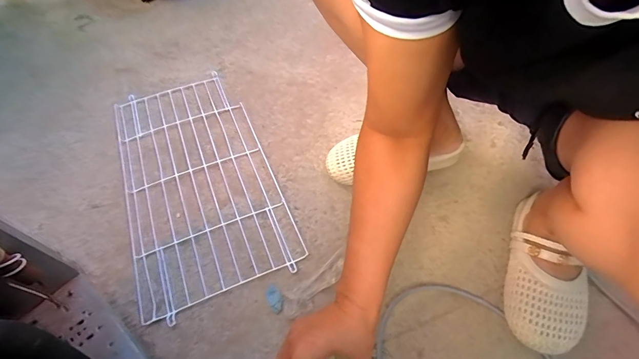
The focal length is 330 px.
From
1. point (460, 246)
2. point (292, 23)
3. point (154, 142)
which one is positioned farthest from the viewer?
point (292, 23)

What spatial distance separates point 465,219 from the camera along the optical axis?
1.872 ft

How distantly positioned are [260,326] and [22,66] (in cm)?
83.2

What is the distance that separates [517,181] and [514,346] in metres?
0.28

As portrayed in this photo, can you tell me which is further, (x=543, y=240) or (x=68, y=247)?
(x=68, y=247)

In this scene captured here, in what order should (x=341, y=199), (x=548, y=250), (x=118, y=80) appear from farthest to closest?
(x=118, y=80)
(x=341, y=199)
(x=548, y=250)

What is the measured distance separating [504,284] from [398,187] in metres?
0.28

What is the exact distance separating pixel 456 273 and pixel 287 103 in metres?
0.48

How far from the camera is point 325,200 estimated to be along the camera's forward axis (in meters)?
0.60

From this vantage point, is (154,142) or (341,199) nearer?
(341,199)

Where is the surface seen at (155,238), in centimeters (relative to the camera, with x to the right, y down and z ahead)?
(-27.4, 9.9, 55.8)

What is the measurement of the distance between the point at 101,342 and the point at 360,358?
0.32 meters

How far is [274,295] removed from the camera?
19.77 inches

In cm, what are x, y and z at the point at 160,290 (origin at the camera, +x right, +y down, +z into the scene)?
(-24.4, 17.0, 51.3)

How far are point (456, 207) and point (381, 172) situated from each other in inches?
11.33

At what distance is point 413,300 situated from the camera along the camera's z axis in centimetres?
49.4

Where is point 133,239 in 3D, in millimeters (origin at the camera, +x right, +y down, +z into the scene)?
(-310, 101, 558)

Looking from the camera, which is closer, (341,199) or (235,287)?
(235,287)

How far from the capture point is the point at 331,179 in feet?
2.05

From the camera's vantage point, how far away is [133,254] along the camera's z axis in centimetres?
54.0

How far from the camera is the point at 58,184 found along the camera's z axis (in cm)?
62.3

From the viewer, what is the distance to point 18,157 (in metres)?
0.64

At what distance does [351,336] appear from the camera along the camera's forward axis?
13.31 inches
